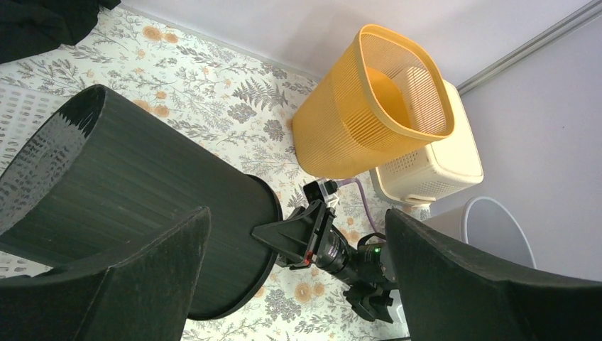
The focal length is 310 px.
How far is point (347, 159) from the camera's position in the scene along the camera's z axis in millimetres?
675

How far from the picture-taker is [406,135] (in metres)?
0.566

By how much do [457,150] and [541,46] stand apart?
386mm

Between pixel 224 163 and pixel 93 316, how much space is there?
35.4cm

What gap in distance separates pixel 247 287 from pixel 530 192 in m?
0.807

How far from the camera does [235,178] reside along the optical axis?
41.5 centimetres

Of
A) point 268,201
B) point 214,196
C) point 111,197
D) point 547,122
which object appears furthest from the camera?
point 547,122

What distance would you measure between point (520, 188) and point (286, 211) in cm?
65.6

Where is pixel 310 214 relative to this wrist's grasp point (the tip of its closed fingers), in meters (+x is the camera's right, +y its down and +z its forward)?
(0.014, 0.043, 0.308)

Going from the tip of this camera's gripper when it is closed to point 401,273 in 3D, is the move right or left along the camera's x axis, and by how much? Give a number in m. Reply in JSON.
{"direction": "right", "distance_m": 0.043}

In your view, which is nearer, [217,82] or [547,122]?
[217,82]

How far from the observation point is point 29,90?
50.5cm

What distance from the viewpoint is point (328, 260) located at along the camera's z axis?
454 millimetres

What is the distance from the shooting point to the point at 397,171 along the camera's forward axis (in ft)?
2.704

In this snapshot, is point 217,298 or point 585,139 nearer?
point 217,298

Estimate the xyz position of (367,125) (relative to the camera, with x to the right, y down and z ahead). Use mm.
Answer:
(120, -91, 567)

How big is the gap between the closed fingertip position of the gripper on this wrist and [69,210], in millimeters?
221

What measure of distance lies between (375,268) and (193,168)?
10.95 inches

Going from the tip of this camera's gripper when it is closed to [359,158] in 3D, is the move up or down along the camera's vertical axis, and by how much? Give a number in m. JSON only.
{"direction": "up", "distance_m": 0.052}

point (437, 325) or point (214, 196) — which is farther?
point (214, 196)

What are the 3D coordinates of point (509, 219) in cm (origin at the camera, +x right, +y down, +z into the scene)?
(46.7, 10.4, 68.2)

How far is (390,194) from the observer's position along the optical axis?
2.841ft

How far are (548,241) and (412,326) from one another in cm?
87.6

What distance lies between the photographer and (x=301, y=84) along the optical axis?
0.878 meters

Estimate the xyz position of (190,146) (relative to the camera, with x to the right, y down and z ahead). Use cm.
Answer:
(-13.2, -3.2, 36.0)

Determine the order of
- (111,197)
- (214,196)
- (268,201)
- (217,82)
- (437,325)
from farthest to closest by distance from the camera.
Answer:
1. (217,82)
2. (268,201)
3. (214,196)
4. (111,197)
5. (437,325)

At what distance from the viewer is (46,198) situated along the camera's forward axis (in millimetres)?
243
